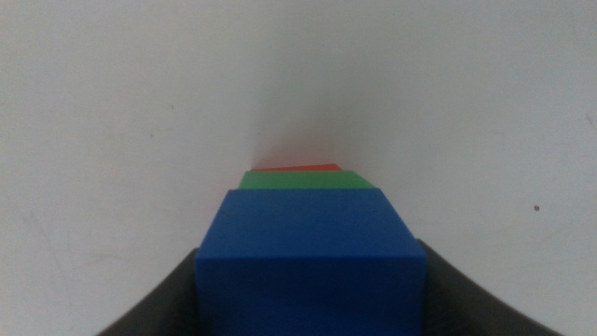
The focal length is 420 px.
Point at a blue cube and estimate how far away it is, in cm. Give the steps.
Location: (312, 259)
Opposite edges: (196, 263), (425, 261)
Size in pixels = sqrt((425 - 196)^2 + (263 - 261)^2) = 229 px
True size ≈ 5.6 cm
Distance = focal length * true size / size in pixels = 420 * 5.6 / 229 = 10.3 cm
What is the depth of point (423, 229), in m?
0.259
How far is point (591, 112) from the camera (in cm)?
26.3
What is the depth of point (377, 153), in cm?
25.3
